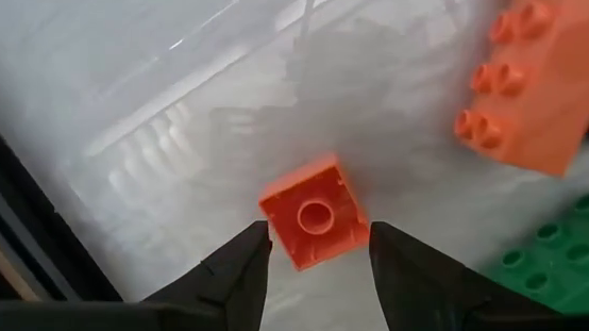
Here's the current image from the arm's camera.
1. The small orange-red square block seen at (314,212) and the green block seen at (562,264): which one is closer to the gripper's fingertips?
The small orange-red square block
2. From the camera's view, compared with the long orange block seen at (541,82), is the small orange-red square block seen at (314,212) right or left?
Left
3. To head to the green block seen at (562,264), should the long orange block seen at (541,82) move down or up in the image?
Down
